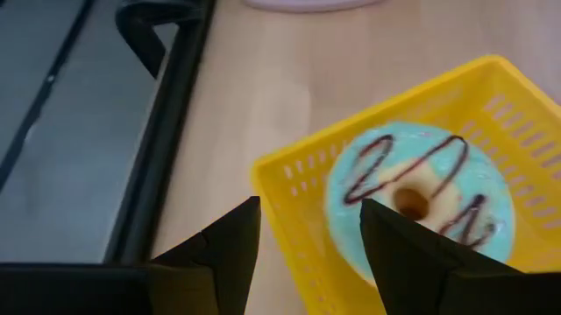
With respect to the gripper tips, the lateral displacement of the blue-iced doughnut at pixel <409, 157> is 1.9 inches right.
The gap from the gripper tips to the yellow tray at pixel <482, 101> is around 5.3 inches.
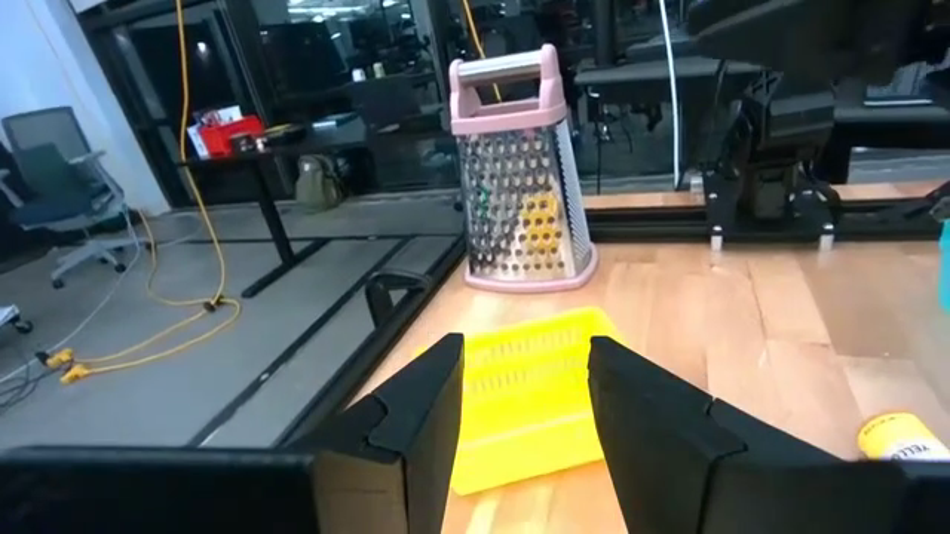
With respect to the gripper tips, the lateral displacement of the yellow basket at pixel <529, 432> is 0.7 inches right.
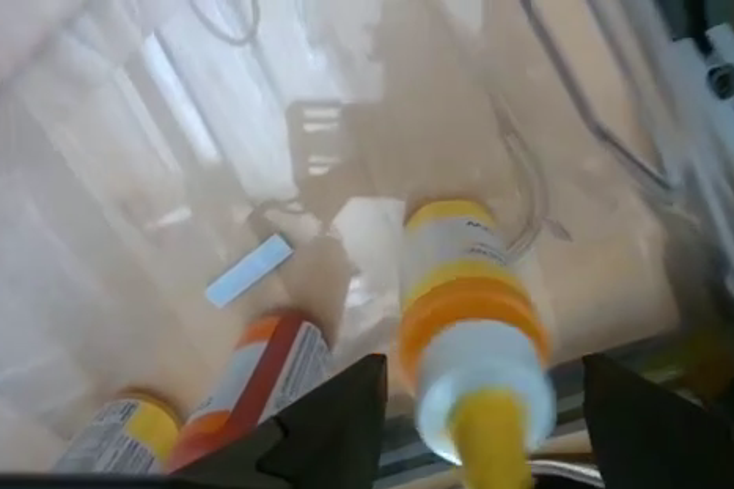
With respect to the gripper tips, the lateral displacement of the yellow bottle at pixel <473, 346> is 0.1 inches left.
